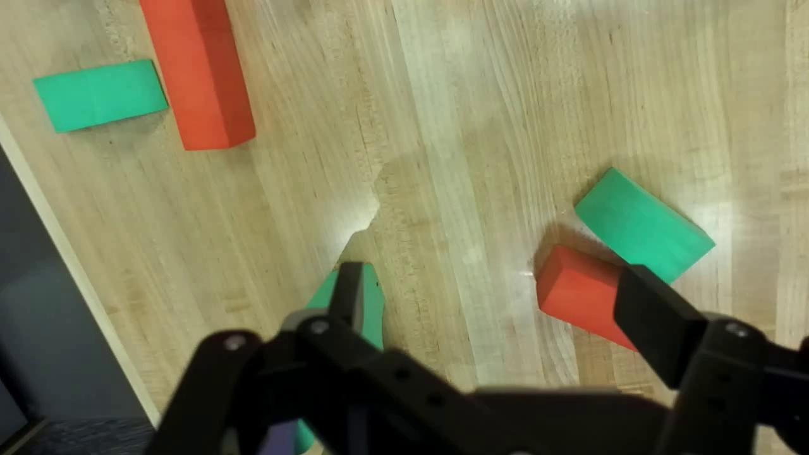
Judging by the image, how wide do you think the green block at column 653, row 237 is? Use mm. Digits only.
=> 40
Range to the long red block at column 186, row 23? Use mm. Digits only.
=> 286
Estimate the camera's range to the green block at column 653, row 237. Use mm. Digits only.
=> 276
